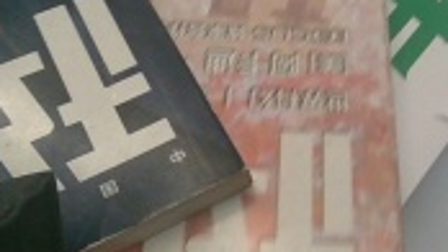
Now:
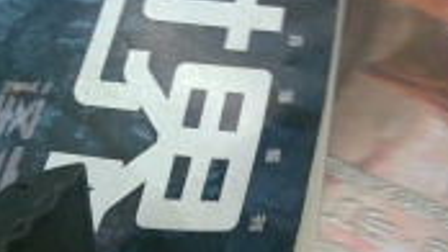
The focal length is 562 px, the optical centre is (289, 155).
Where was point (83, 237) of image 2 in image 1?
on the gripper
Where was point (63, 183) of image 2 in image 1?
on the gripper
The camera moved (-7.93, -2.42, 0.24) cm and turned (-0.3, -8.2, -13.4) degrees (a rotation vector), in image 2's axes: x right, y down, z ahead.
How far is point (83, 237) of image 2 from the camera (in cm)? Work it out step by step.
In image 1: it moves with the camera, so can't triangulate
Depth by eye ≈ 8.1 cm
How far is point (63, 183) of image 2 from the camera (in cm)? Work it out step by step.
In image 1: it moves with the camera, so can't triangulate
Depth by eye ≈ 7.8 cm
